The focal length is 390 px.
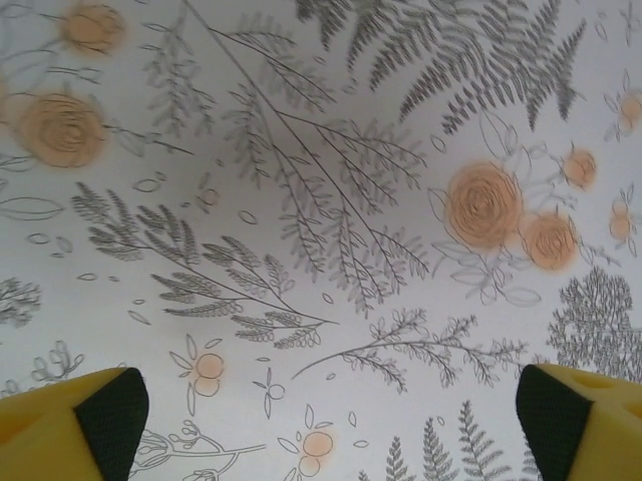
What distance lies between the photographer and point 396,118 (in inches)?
6.70

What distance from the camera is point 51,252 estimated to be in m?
0.142

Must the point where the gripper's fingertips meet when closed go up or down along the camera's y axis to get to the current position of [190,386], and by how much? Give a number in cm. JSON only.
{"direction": "down", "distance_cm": 2.3}

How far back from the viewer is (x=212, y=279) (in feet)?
0.509

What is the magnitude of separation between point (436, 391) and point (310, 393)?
59mm

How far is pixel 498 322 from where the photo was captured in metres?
0.185

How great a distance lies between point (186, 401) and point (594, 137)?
0.226 m

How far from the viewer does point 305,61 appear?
161 millimetres

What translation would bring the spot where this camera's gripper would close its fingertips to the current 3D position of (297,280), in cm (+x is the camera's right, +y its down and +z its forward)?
(-1.3, -1.8, 6.9)

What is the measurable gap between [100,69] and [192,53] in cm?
3.4

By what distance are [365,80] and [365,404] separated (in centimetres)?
14.1

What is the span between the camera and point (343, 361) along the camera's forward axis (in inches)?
6.63

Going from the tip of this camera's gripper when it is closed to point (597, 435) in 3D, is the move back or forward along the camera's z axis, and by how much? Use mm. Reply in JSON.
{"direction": "back", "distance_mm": 27}

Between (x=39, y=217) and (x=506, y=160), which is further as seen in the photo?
(x=506, y=160)

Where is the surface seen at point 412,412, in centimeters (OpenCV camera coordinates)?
(4.0, 7.8, 17.6)

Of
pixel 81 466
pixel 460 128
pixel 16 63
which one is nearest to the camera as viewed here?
pixel 81 466

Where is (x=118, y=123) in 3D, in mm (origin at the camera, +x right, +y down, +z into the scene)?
(-77, -44, 146)

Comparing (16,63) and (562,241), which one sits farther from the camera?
(562,241)

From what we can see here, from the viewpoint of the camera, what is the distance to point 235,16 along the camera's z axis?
0.505 ft

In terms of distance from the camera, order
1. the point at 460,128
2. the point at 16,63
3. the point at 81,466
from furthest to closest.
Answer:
the point at 460,128, the point at 16,63, the point at 81,466

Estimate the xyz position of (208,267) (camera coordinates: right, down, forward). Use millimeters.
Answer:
(-46, 10, 155)

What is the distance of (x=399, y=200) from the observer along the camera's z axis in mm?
172

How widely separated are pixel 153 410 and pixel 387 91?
0.533ft

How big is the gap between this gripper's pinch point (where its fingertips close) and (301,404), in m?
0.080

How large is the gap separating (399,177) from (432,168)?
0.054 ft

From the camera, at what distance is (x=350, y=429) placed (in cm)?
17.0
